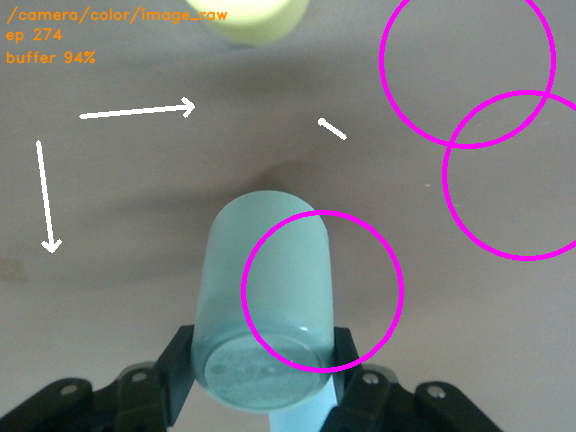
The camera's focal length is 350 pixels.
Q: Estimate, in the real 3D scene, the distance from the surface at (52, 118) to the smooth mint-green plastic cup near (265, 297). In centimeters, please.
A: around 20.9 centimeters
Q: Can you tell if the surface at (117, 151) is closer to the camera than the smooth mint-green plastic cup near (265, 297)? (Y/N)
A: N
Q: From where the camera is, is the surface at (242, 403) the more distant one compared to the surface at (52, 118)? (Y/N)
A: N
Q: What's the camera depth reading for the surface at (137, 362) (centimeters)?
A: around 35.0 centimeters
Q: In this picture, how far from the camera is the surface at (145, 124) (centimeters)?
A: around 24.0 centimeters
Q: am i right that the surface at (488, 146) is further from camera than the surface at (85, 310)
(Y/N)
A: N
